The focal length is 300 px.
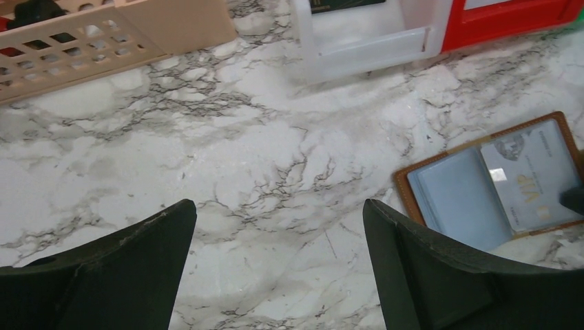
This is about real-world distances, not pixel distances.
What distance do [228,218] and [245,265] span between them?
48 mm

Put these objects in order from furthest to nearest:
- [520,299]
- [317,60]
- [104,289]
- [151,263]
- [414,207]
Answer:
[414,207] > [317,60] > [151,263] > [104,289] > [520,299]

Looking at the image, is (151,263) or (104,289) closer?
(104,289)

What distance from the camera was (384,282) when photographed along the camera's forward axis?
0.385 feet

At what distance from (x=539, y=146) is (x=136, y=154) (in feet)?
1.23

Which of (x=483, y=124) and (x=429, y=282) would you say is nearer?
(x=429, y=282)

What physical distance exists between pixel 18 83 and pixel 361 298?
0.38 metres

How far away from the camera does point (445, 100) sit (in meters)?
0.29

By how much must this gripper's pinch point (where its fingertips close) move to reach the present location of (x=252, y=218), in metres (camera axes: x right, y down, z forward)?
(-0.034, 0.029, 0.140)

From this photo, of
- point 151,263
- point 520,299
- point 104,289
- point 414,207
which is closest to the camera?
point 520,299

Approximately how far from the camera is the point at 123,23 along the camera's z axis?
0.22 meters

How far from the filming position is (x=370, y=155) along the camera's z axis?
28.9cm

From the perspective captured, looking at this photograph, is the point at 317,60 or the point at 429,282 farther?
the point at 317,60

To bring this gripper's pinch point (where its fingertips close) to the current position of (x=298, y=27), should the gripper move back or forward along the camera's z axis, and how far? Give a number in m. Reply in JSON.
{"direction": "forward", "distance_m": 0.075}

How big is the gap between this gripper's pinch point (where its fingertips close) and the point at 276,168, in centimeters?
14.2

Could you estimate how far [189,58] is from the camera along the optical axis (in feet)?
0.95

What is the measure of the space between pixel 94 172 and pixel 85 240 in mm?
67

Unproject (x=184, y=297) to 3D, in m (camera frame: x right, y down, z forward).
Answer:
(-0.107, 0.126, 0.289)

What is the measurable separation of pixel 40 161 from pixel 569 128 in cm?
50.3

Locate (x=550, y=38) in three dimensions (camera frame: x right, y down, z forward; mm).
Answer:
(250, -127, 289)

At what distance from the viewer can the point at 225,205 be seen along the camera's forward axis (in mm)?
289

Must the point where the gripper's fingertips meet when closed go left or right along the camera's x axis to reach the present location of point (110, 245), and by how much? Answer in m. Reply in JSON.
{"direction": "left", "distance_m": 0.047}

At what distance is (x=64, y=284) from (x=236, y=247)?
0.23 m

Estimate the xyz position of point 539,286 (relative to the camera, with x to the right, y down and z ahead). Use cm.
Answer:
(3.9, 1.9, 4.6)

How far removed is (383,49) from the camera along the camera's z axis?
0.819 ft

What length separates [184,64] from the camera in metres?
0.29

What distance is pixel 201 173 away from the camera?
290 millimetres
